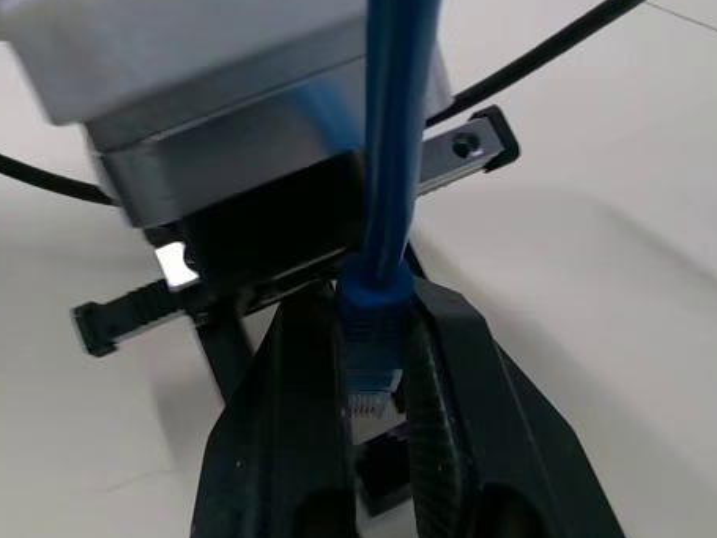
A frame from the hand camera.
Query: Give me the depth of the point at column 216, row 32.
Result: Roughly 3 inches.
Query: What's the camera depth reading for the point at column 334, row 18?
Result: Roughly 3 inches.
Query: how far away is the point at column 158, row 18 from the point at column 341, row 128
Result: Roughly 1 inch.
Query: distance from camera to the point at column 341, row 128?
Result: Roughly 3 inches.
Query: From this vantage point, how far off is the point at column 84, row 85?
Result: Roughly 3 inches.
